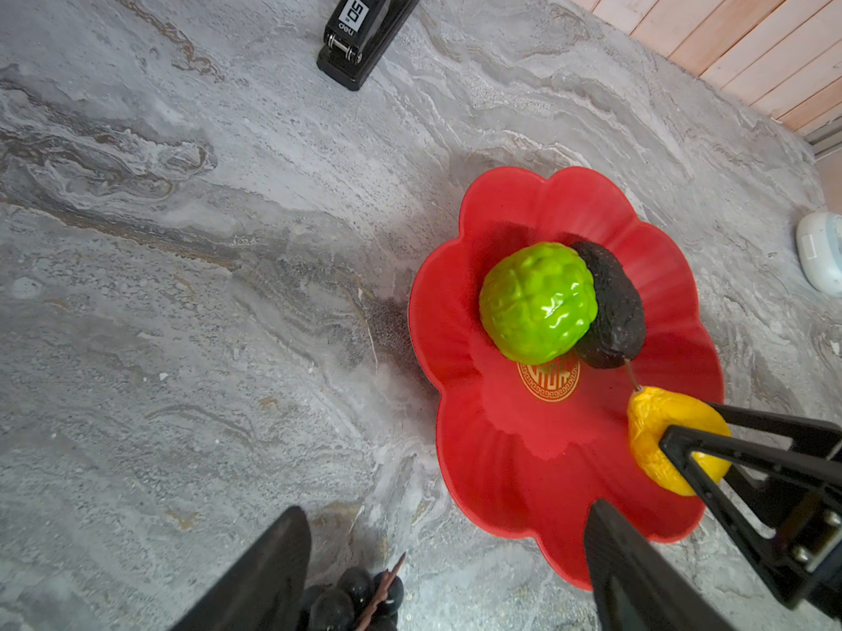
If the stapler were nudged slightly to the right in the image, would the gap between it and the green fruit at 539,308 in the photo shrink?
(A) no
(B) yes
(B) yes
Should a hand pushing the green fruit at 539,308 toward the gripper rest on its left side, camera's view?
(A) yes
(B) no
(B) no
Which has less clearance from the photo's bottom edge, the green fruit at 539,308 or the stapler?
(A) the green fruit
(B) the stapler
(A) the green fruit
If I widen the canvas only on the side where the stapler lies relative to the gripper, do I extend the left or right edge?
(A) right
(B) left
(B) left
